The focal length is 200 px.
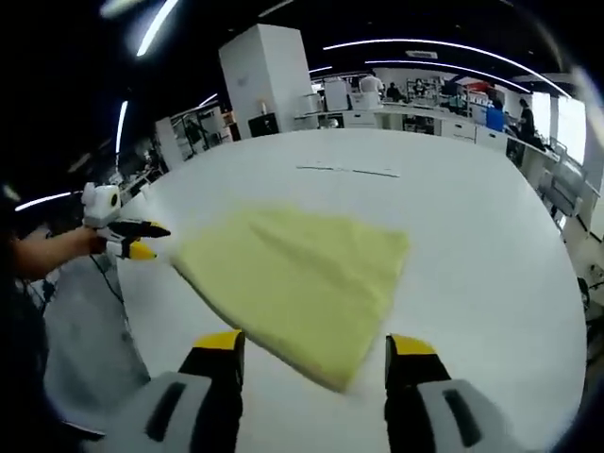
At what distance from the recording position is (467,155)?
51.2 cm

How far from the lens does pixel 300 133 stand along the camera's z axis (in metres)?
1.05

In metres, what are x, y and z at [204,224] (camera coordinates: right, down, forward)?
(-0.246, -0.045, 0.411)

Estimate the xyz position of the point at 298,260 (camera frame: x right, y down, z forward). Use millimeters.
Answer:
(-17, 24, 268)

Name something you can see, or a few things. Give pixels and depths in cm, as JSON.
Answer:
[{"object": "strip", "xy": [377, 174], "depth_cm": 44.4}]

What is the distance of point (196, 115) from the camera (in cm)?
448.5

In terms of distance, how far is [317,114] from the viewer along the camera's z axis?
85.57 inches

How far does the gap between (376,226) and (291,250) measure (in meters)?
0.14

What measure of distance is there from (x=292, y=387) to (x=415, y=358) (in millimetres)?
124

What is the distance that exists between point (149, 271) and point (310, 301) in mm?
357

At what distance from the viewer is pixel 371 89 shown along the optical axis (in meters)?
3.11

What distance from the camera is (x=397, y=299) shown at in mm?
198

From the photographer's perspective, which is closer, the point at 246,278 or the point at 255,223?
the point at 246,278

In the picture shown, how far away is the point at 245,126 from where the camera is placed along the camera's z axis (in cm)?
264.9

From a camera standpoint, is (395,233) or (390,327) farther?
(395,233)

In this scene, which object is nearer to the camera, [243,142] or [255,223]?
[255,223]

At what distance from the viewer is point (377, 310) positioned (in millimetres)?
193

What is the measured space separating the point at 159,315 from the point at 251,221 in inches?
9.51
